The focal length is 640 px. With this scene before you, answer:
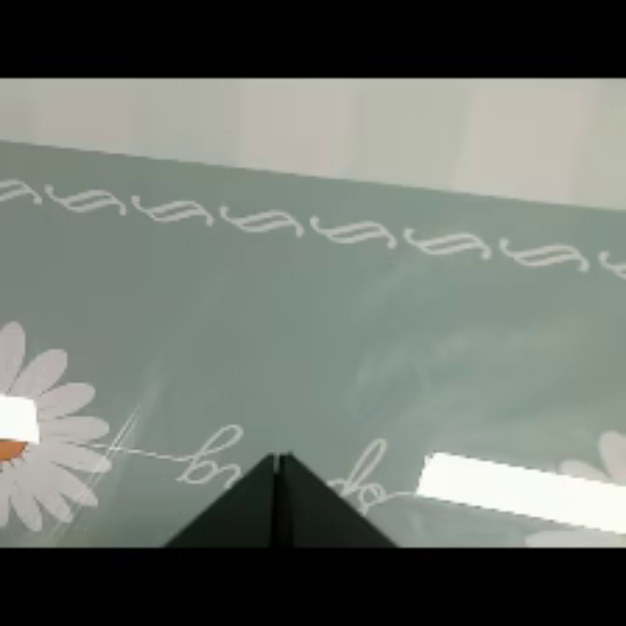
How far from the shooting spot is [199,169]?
25.5 centimetres

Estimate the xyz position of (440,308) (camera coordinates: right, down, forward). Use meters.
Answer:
(0.070, -0.016, 0.265)

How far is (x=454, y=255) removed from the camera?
0.833ft

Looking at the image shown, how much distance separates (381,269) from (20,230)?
15.7 cm

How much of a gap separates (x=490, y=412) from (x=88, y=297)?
0.187m

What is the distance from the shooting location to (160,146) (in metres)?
0.253

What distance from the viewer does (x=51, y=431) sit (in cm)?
32.6

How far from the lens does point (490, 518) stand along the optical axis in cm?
30.4

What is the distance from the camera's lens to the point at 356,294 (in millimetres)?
269

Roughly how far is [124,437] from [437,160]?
0.195 metres

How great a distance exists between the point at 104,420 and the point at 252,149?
0.502 ft

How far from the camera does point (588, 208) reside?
0.777ft

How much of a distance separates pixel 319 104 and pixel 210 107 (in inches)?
1.62

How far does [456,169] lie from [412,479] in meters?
0.145

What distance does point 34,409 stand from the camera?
0.323 meters

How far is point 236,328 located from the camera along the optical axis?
28.5 centimetres

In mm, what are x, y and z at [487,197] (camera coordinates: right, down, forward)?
(81, -57, 242)

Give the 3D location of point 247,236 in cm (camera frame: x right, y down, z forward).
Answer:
(-1.0, -4.6, 26.5)
